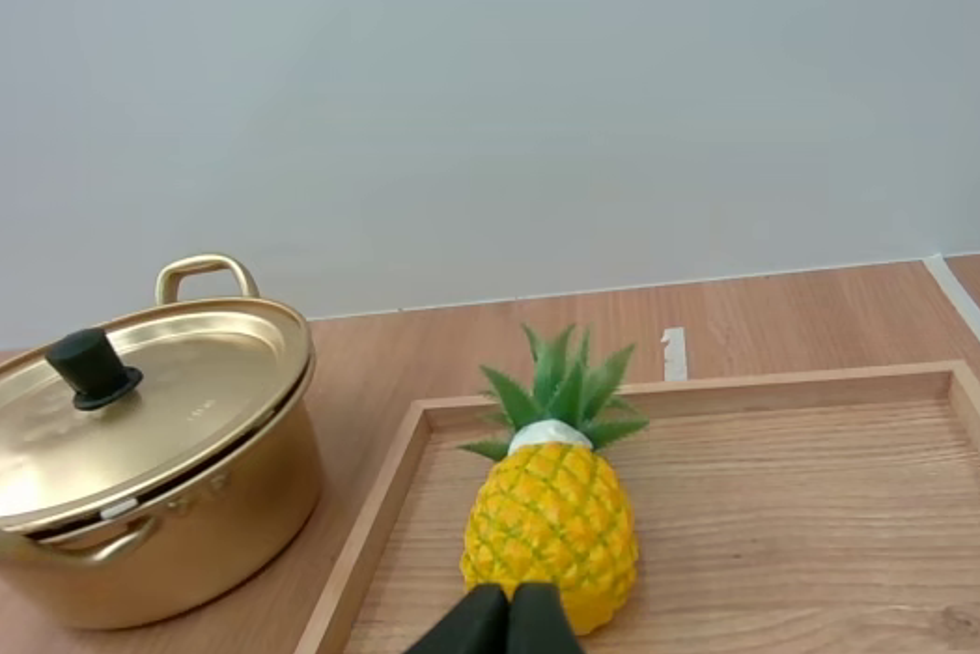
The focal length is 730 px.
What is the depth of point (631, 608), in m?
0.259
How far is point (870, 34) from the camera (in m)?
0.380
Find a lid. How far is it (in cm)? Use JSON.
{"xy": [101, 419], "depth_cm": 28.6}
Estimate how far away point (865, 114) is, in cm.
40.6
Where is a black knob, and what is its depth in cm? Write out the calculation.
Location: (86, 359)
Endpoints: (74, 333), (114, 401)
Size in the image = sqrt((114 - 74)**2 + (401 - 333)**2) = 79 px
Physical size ~ 3.0 cm
Depth = focal length * physical size / size in the image = 730 * 3.0 / 79 = 27.7 cm
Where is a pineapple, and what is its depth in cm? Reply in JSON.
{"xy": [549, 518], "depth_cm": 22.2}
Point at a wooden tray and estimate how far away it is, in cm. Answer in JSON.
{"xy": [861, 555], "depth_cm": 26.3}
